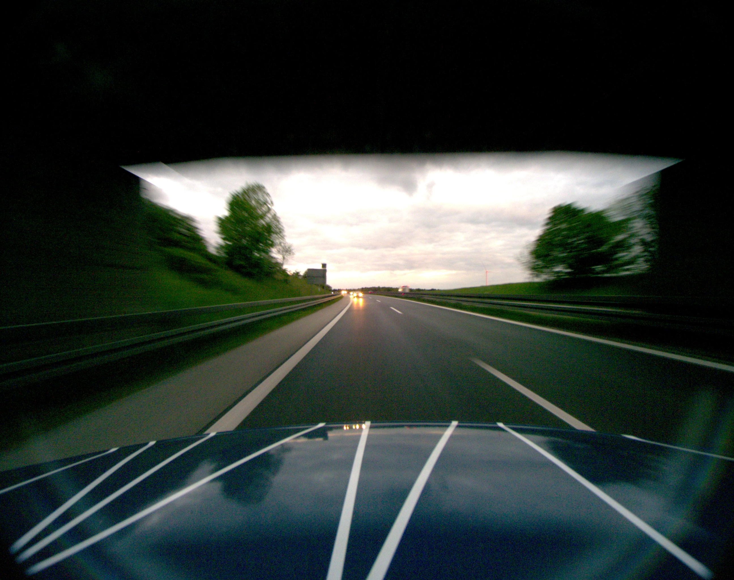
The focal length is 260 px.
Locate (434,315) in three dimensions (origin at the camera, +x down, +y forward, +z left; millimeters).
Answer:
(1303, 15118, -3885)

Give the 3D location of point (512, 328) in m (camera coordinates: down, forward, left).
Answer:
(1.34, 9.64, -5.37)

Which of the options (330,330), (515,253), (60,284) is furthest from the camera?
(515,253)

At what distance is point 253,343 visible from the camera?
849cm

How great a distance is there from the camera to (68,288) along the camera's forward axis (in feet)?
19.9

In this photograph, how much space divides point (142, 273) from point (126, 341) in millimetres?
2074

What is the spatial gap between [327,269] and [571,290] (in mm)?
29886

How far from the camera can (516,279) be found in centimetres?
5090

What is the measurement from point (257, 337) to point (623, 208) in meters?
33.9

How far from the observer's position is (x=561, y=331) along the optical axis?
857cm

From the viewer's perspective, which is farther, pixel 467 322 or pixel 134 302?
pixel 467 322

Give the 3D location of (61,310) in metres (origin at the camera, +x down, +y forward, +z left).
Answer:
(0.40, 5.92, 7.06)

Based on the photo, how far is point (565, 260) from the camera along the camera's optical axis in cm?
3068

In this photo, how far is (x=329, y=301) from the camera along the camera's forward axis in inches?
1289

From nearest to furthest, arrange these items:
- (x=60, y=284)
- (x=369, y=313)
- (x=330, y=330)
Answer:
(x=60, y=284) < (x=330, y=330) < (x=369, y=313)

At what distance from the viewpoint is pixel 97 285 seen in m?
6.70

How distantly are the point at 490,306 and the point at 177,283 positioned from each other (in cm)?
1755

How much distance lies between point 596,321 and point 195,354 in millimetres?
11400

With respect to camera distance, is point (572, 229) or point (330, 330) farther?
point (572, 229)

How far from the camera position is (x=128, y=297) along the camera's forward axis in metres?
7.57

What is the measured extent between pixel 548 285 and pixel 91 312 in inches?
1733

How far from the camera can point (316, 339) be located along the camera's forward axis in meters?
9.01

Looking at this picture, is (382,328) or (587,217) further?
(587,217)
